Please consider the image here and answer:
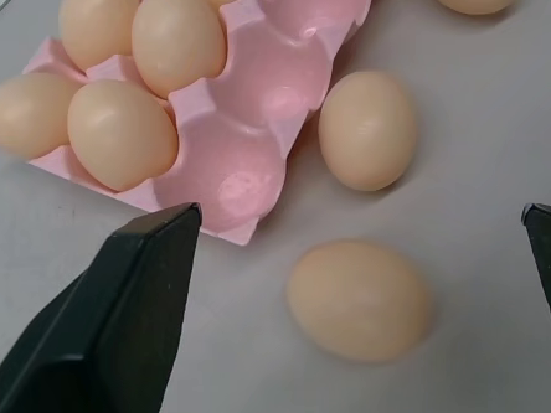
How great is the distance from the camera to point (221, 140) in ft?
0.638

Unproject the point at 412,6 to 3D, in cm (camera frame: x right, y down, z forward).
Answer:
(6.6, -9.6, 22.7)

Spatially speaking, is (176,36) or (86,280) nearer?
(86,280)

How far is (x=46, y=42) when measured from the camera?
0.224 m

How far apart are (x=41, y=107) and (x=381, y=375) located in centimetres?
16.4

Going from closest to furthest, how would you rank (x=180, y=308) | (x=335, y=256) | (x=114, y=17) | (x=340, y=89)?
(x=180, y=308) → (x=335, y=256) → (x=340, y=89) → (x=114, y=17)

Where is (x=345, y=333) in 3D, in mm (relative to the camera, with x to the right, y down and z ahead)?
(21, 38, 145)

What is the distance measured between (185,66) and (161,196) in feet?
0.176

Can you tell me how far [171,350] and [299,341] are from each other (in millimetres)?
94

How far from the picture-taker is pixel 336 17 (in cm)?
21.7

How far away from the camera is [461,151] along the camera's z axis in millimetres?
189

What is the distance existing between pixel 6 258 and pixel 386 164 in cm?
16.6

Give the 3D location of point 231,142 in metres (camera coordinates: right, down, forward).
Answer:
(-0.017, -0.026, 0.195)

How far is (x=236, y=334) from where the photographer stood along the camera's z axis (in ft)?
0.590

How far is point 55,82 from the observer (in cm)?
20.7

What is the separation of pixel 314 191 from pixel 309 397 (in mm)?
79

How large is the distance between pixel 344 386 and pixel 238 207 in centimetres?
8.0

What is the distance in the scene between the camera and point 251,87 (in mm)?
208

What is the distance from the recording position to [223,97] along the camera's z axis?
197 millimetres

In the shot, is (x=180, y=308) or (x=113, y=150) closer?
(x=180, y=308)

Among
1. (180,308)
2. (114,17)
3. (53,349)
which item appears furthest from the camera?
(114,17)

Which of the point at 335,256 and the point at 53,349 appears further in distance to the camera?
the point at 335,256

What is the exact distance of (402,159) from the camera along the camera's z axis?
174 millimetres
